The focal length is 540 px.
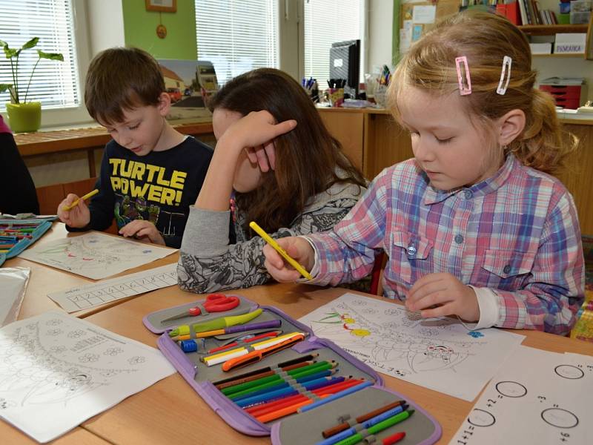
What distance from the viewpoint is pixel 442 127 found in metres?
0.85

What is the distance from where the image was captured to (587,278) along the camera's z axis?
2.93 m

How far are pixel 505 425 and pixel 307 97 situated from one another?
85 centimetres

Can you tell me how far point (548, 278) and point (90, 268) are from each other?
898 millimetres

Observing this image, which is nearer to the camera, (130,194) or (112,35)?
(130,194)

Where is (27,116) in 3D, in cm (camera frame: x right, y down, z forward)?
(-118, -47, 239)

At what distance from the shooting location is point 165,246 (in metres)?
1.39

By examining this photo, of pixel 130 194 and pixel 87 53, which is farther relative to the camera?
pixel 87 53

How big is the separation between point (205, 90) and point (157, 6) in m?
0.54

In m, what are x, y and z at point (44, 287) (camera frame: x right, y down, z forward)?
(-0.48, 0.12, 1.04)

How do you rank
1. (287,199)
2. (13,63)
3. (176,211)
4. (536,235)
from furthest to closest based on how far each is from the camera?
(13,63) → (176,211) → (287,199) → (536,235)

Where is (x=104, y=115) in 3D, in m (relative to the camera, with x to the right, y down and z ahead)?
(-0.54, -0.30, 1.54)

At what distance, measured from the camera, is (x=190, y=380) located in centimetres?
67

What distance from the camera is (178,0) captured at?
3033 millimetres

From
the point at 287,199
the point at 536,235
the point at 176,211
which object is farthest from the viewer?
the point at 176,211

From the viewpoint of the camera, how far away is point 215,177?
1064mm

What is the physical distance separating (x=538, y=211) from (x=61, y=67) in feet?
8.21

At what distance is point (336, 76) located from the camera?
405 centimetres

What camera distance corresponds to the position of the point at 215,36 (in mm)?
3559

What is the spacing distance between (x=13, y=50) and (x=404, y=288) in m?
2.06

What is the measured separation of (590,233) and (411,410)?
9.93 ft

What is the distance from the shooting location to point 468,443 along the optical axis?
1.82ft

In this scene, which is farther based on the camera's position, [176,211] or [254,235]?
[176,211]
